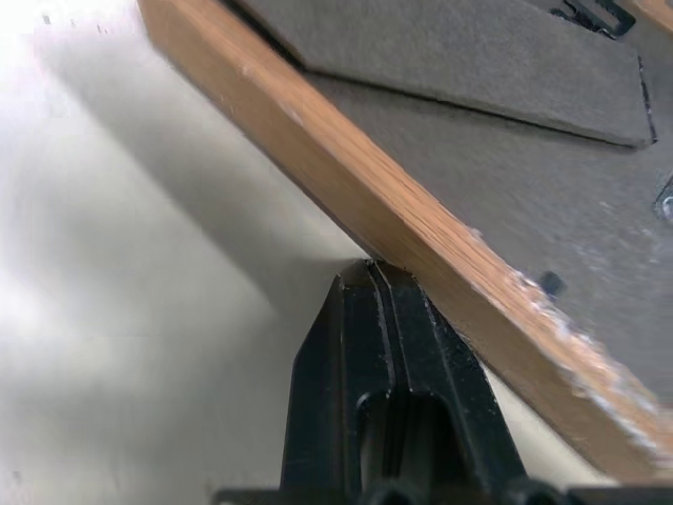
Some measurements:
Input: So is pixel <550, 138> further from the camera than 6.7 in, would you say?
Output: No
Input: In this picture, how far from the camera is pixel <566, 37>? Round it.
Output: 13 cm
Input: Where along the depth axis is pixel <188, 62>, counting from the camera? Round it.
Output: 10 cm
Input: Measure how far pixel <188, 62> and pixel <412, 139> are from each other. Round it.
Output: 6 cm
